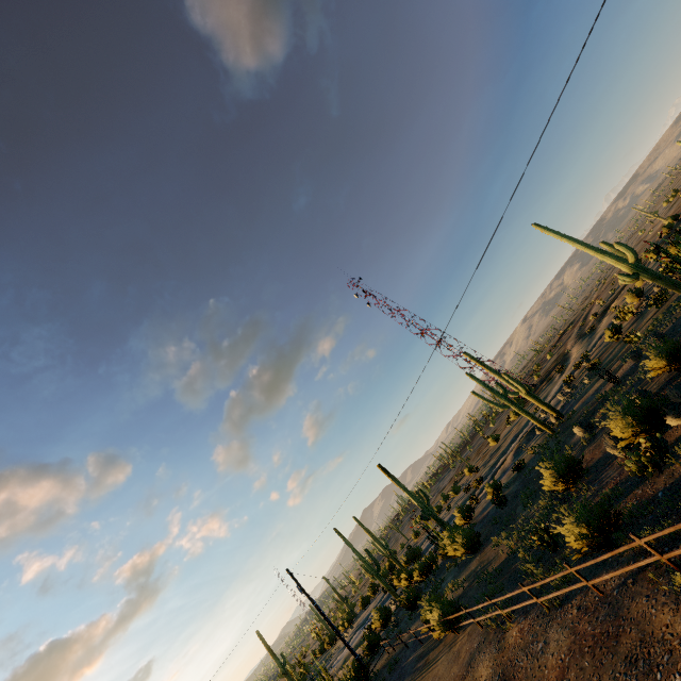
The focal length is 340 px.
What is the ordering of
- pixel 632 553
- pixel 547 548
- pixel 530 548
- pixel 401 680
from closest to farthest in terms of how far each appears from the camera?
pixel 632 553 < pixel 547 548 < pixel 530 548 < pixel 401 680

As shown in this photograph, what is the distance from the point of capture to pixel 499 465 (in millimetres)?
42438

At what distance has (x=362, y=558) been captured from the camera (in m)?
34.1

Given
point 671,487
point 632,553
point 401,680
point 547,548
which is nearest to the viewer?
point 632,553

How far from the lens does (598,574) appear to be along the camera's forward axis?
395 inches

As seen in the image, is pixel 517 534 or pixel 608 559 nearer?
pixel 608 559

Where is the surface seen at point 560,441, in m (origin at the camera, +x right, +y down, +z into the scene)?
(16.08, 7.36, 24.92)

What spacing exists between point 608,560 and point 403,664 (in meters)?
16.3

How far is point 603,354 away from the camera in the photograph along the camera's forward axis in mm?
34094

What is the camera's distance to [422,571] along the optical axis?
29656mm

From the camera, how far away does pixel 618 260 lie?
21.7 metres

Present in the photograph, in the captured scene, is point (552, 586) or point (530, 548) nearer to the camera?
point (552, 586)

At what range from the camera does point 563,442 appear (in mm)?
24375

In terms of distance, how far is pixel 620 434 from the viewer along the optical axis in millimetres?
13633

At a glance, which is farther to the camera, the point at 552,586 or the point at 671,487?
the point at 552,586

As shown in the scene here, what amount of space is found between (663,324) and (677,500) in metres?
20.3

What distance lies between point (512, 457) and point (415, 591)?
57.6 ft

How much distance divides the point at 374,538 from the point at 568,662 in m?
40.2

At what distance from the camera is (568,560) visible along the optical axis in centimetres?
1218

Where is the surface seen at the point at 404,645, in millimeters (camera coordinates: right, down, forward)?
(4026, 19067, 21297)

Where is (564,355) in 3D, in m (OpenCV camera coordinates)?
(49.83, 3.43, 75.75)

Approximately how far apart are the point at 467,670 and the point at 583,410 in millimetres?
20216

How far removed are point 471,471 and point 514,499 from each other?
42.4 meters
